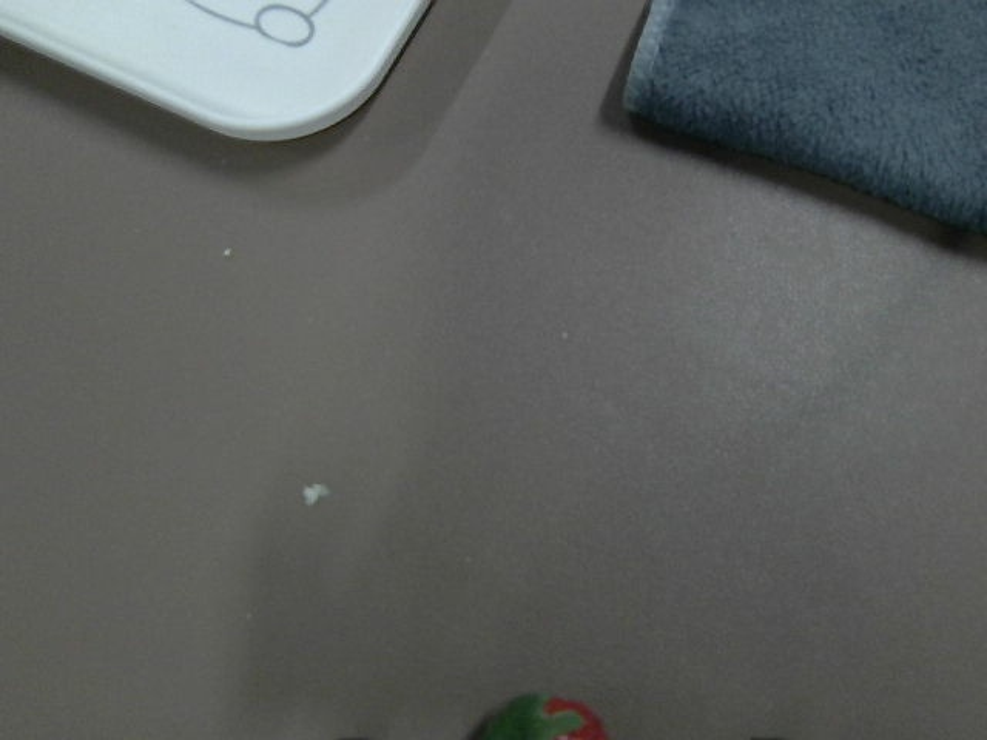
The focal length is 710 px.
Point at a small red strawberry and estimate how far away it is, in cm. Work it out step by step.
Pixel: (540, 719)
Opposite edges: (494, 717), (596, 717)
Span in pixels = 596 − 494 = 102 px
True span ≈ 2.3 cm
Depth = focal length × true span / span in pixels = 710 × 2.3 / 102 = 16.0 cm
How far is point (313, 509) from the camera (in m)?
0.17
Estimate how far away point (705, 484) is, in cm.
17.2
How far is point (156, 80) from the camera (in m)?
0.20
